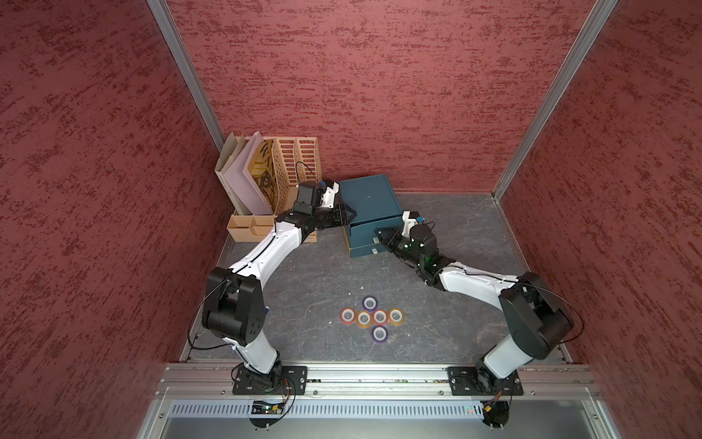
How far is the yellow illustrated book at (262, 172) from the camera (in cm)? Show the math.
Edge pixels: (259, 143), (266, 202)
Actual span ≈ 22.4 cm
Span in the image = sqrt((266 - 259)^2 + (202 - 143)^2) = 59 px
Focal length ≈ 260 px
Distance from the camera = focal length * actual span / span in the image = 260 * 22.4 / 59 = 98.7 cm
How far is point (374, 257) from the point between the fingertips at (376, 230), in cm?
17.8
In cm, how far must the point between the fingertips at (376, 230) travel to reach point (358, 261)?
19.0
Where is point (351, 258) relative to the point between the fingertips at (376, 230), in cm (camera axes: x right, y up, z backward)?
-8.5, -11.3, -13.2
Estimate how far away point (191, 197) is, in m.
0.88
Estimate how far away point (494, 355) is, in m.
0.62
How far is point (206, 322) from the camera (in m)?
0.47
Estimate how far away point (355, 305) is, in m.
0.90
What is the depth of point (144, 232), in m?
0.69
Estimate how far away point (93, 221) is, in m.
0.56
